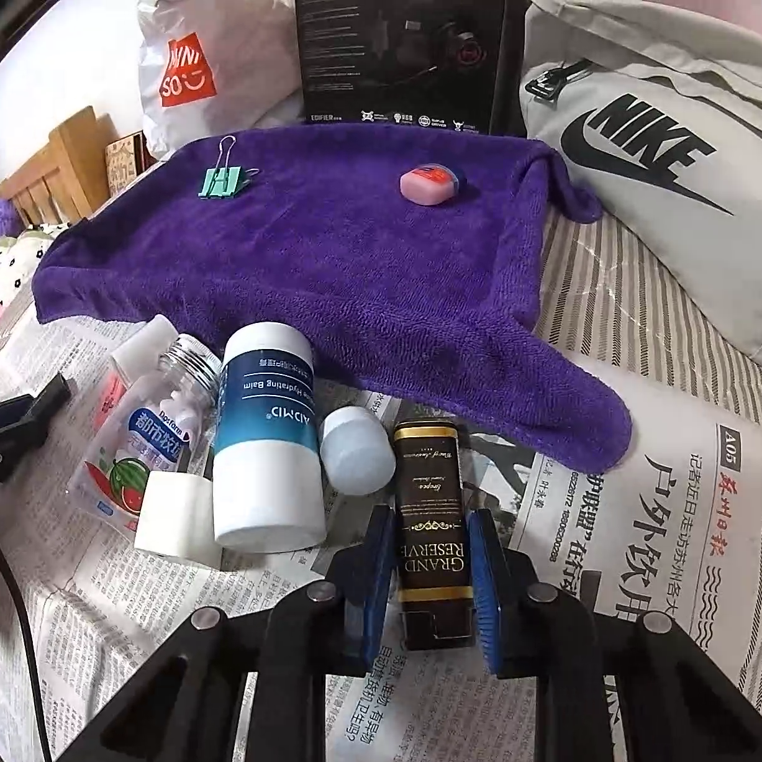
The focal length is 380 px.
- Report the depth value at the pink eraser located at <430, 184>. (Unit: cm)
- Looks like 20.3 cm.
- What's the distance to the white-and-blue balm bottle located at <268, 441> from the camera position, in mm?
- It's 104 mm away.
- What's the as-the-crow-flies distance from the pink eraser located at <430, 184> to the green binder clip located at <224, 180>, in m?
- About 0.170 m.
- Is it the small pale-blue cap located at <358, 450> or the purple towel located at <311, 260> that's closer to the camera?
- Closer: the small pale-blue cap
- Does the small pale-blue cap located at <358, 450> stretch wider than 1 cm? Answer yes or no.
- yes
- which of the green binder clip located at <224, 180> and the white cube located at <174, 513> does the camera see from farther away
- That would be the green binder clip.
